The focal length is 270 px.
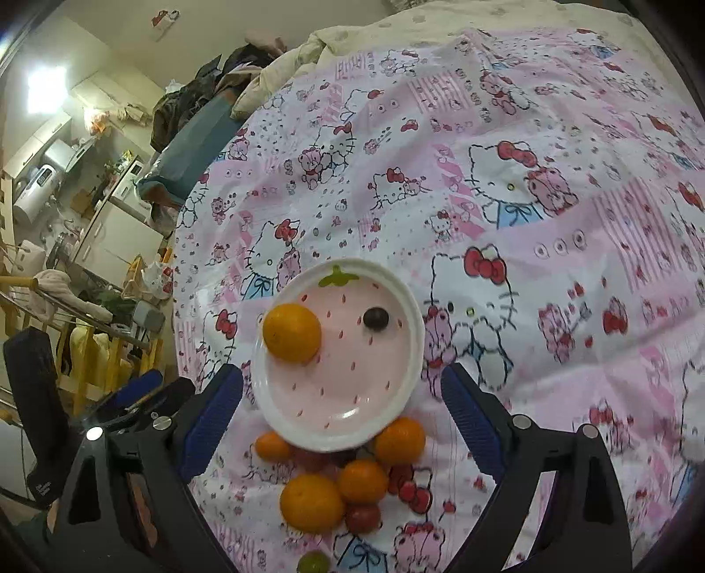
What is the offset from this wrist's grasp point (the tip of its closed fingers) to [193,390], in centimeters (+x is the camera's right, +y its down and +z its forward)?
(-10.5, 3.1, 3.2)

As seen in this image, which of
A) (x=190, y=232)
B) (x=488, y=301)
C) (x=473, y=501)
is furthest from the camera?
(x=190, y=232)

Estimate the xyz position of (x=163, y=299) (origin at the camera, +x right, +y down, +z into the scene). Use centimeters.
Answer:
(-134.2, 4.4, 174.0)

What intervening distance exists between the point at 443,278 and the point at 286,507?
0.258 metres

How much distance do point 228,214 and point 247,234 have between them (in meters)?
0.077

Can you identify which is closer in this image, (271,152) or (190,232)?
(190,232)

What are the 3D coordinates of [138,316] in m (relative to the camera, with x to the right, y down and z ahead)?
(-1.471, 0.167, 1.568)

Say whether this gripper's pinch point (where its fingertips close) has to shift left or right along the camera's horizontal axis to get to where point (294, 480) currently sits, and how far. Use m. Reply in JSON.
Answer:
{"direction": "left", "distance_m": 0.046}

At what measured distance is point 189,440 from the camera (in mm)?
63

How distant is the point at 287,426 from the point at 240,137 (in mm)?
553

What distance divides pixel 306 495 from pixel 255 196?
16.72 inches

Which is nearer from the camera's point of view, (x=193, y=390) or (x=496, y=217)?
(x=193, y=390)

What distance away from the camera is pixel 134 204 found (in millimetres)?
1958

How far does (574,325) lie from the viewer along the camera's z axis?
157 millimetres

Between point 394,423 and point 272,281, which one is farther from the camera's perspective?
point 272,281

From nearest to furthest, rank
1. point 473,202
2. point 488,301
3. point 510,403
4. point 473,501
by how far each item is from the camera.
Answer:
point 473,501
point 510,403
point 488,301
point 473,202

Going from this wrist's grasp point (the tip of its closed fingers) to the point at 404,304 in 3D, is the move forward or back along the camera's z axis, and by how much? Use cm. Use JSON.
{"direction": "forward", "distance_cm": 11.3}

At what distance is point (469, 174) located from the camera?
0.901 feet

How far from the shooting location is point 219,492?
0.814 ft

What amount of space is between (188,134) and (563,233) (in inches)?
28.03

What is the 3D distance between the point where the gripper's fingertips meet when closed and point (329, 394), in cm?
15.0

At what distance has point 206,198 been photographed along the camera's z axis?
1.509 ft

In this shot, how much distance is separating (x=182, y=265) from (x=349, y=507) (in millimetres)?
472

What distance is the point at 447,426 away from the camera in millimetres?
193

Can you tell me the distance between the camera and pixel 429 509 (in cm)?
16.2

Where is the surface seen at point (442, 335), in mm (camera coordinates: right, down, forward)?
(87, 36, 224)

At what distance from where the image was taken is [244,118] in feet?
2.134
